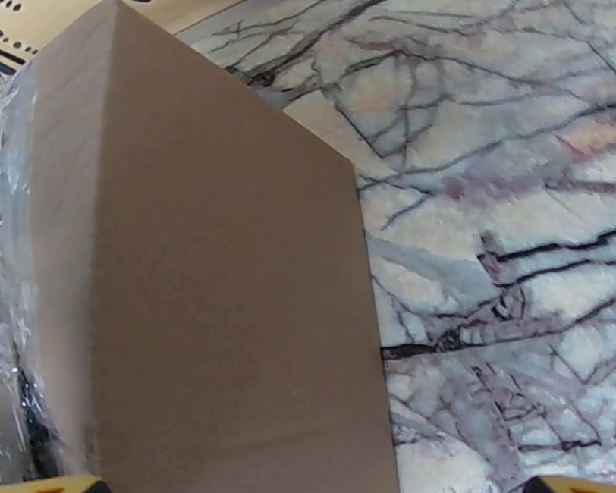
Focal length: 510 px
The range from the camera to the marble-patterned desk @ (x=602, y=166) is 202 millimeters.
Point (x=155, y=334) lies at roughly 126 millimeters from the camera.
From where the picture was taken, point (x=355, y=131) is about 272 millimeters away.
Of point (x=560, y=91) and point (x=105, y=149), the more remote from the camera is point (x=560, y=91).
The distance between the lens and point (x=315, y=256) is 208 millimeters.
